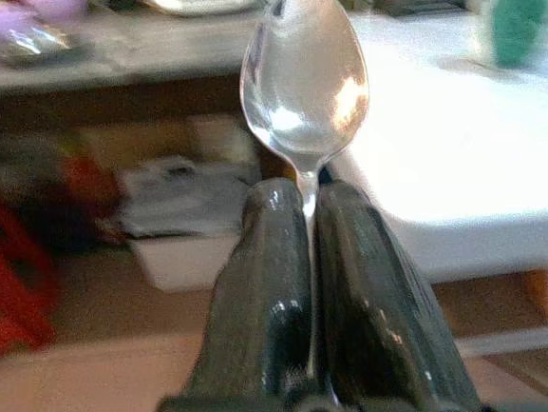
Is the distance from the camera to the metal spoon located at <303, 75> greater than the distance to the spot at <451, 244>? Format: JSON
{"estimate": false}
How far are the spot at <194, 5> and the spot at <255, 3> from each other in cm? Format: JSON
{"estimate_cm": 14.9}
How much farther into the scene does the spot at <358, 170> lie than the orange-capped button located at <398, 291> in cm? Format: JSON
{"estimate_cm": null}
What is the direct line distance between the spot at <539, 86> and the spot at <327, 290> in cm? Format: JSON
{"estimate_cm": 43.7}
